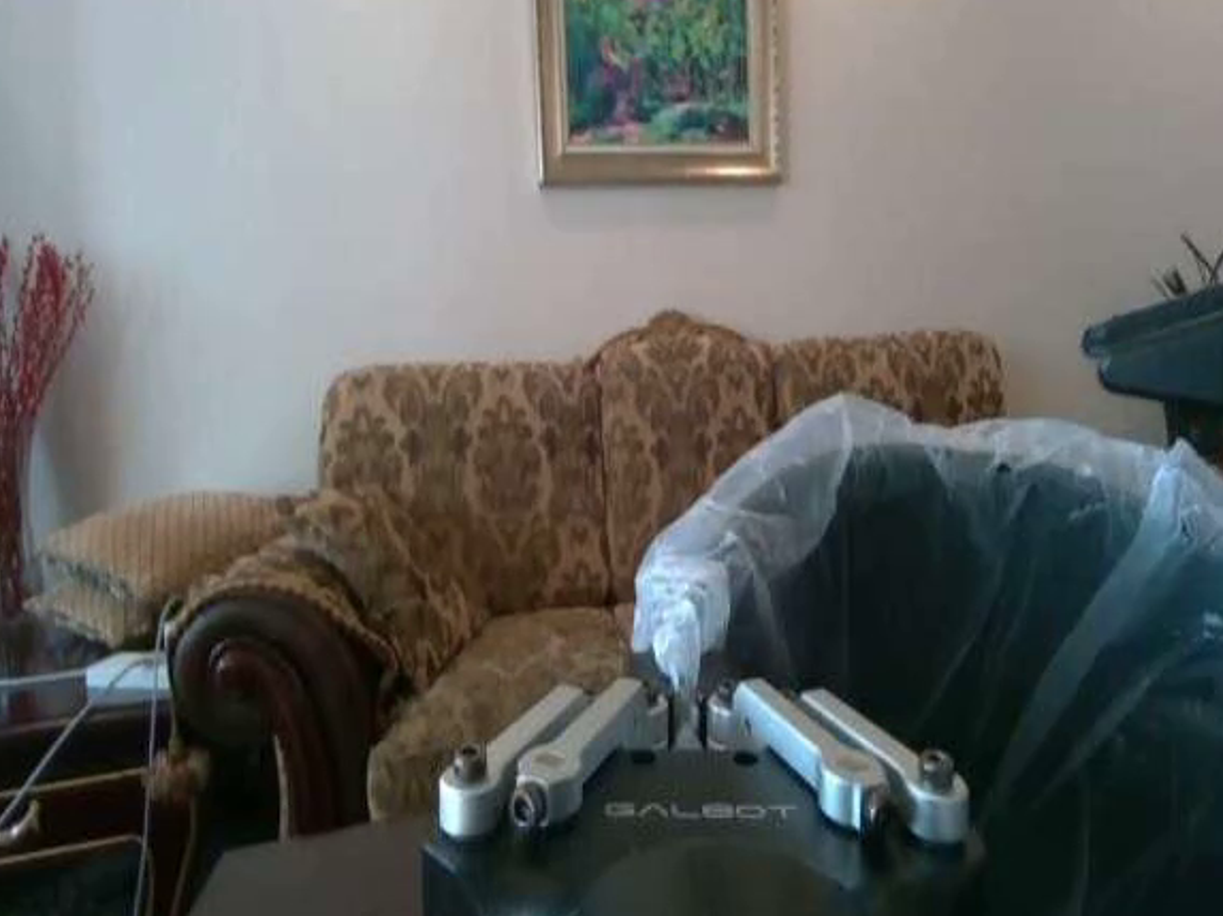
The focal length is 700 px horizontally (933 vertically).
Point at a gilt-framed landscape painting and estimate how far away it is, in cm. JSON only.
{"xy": [660, 54], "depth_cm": 224.6}
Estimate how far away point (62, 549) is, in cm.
157.9
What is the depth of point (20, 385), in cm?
180.4
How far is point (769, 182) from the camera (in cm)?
234.5
